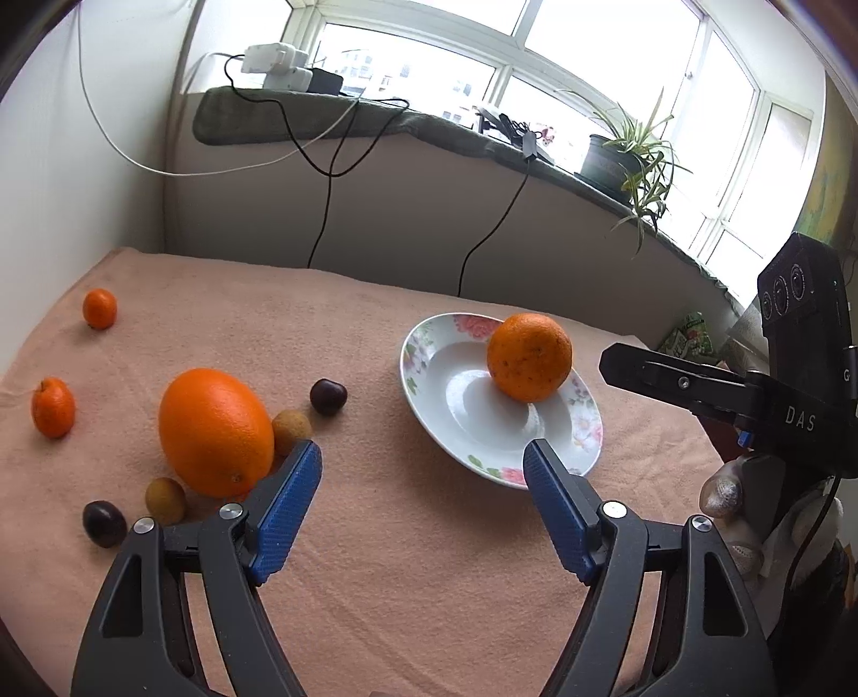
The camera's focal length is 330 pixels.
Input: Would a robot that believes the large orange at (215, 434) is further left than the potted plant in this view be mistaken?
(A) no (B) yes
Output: A
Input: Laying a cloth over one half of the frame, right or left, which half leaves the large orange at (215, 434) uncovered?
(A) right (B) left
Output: A
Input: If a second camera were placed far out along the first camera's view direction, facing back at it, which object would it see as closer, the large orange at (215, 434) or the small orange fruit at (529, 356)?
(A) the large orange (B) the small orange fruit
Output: B
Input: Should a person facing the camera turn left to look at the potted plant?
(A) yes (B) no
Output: A
